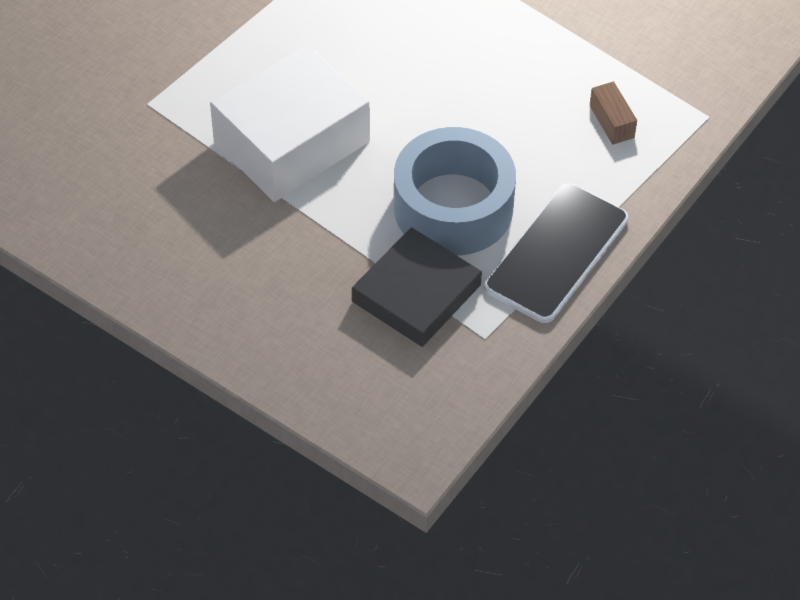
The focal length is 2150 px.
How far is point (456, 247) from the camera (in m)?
1.877
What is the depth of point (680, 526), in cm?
276.2
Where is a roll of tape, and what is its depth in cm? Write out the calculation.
Location: (455, 160)
Edge pixels: (455, 127), (455, 253)
Apparent span = 253 − 127 = 126 px
Actual span ≈ 11.6 cm
Distance from the camera = focal length × actual span ÷ apparent span = 2150 × 11.6 ÷ 126 = 197.9 cm
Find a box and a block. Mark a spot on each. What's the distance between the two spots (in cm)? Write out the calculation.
Box: pixel (416, 286), depth ≈ 183.9 cm
Block: pixel (613, 112), depth ≈ 195.1 cm
Gap in the image plane ≈ 24.0 cm
Depth gap = 195.1 − 183.9 = 11.2 cm
Total distance = √(gap in the image plane² + depth gap²) = √(24.0² + 11.2²) = 26.5 cm
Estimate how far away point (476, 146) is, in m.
1.898
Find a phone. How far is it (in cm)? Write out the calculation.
Location: (556, 252)
Edge pixels: (526, 229), (586, 275)
Apparent span = √((586 − 526)² + (275 − 229)²) = 76 px
Actual span ≈ 7.0 cm
Distance from the camera = focal length × actual span ÷ apparent span = 2150 × 7.0 ÷ 76 = 198.0 cm
